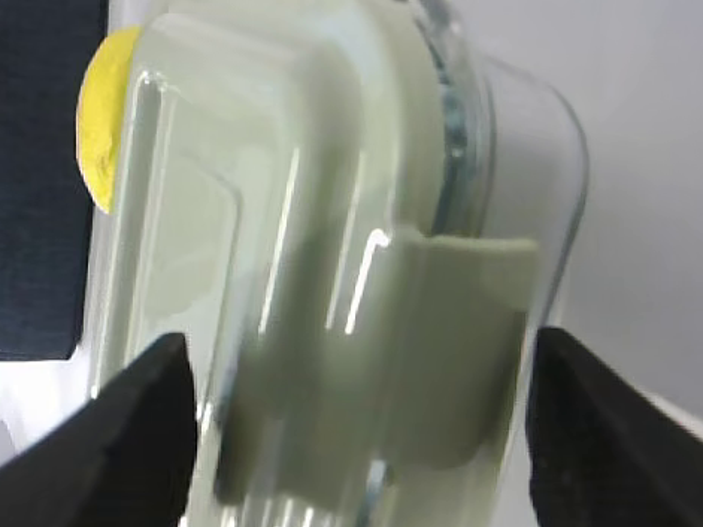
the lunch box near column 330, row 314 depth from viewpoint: 11 centimetres
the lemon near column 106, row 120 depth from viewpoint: 23 centimetres
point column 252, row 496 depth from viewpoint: 12 centimetres
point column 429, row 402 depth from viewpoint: 11 centimetres
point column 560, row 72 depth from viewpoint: 14 centimetres
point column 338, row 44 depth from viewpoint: 10 centimetres
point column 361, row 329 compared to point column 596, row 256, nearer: Point column 361, row 329
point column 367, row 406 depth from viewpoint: 11 centimetres
